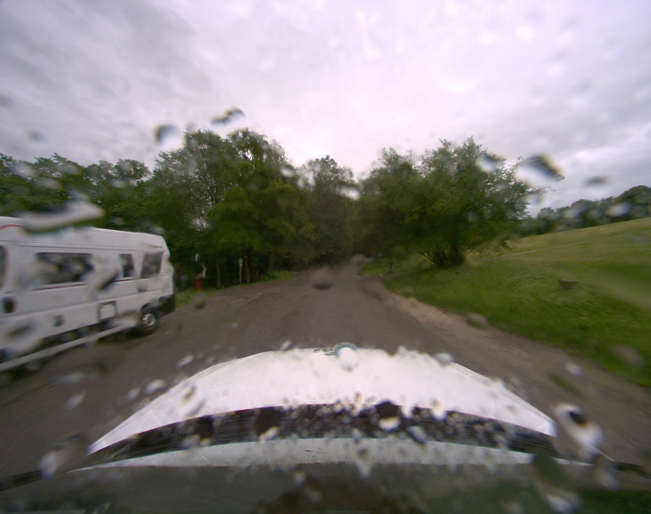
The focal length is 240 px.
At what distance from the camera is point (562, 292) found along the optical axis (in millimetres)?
5736

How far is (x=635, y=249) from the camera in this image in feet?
32.9

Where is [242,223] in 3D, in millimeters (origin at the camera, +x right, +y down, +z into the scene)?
(-7319, -2645, 20424)

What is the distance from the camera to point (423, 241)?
11036 mm

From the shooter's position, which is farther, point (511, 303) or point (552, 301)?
point (511, 303)

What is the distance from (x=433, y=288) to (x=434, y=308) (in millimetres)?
1712

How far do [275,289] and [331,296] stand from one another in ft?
15.9

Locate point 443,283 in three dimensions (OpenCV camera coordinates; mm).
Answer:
(4800, 1172, 10339)

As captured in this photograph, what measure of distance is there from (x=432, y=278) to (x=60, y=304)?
1154 centimetres

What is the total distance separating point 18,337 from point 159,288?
9.09 ft

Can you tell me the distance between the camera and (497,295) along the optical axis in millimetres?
6613

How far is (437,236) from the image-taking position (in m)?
10.2

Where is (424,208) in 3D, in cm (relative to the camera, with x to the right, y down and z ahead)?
(494, -245, 1276)

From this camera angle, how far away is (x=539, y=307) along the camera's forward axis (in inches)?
226

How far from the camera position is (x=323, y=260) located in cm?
4503

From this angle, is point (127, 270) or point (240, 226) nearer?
point (127, 270)

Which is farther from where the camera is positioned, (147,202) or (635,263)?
(147,202)

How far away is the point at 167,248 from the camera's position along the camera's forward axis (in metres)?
6.71

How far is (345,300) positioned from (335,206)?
36819 mm

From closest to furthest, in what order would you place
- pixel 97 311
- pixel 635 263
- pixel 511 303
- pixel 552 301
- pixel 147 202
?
pixel 97 311 → pixel 552 301 → pixel 511 303 → pixel 635 263 → pixel 147 202

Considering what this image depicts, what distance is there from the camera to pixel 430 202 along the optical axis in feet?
37.0

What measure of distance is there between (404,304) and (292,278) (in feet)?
43.0

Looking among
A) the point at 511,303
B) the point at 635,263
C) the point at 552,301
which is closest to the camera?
the point at 552,301
